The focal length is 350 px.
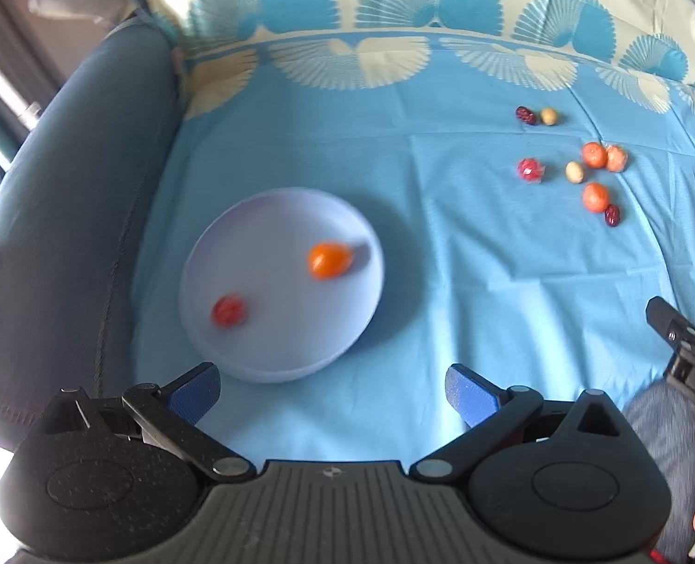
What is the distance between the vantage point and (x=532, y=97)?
42.3 centimetres

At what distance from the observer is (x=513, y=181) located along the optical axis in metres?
0.366

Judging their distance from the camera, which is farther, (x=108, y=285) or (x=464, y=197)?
(x=464, y=197)

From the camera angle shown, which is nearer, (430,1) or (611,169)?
(611,169)

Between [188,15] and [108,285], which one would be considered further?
[188,15]

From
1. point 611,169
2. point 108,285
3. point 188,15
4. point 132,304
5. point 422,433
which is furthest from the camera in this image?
point 188,15

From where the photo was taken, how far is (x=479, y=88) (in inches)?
17.14

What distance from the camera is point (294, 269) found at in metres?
0.334

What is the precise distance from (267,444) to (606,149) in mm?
545

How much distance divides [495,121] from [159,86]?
493 mm

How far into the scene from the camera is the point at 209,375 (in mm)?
119

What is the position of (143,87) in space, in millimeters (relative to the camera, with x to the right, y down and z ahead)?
(-288, -279, 372)

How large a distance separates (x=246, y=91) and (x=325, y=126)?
0.170 metres

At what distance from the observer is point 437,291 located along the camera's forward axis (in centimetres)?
31.9

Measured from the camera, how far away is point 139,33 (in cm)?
37.7

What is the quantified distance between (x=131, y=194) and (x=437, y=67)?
0.480 m

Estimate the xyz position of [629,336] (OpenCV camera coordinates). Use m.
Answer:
(0.302, 0.058, 0.275)

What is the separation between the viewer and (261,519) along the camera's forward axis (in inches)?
1.78

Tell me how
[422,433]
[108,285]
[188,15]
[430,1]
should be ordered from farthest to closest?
[430,1] > [188,15] > [108,285] > [422,433]

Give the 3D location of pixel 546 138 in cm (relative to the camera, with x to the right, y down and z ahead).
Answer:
(27.4, -19.6, 38.9)

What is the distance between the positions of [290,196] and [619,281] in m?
0.381

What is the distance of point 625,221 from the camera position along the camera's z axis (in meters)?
0.330

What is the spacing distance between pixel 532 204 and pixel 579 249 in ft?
0.245
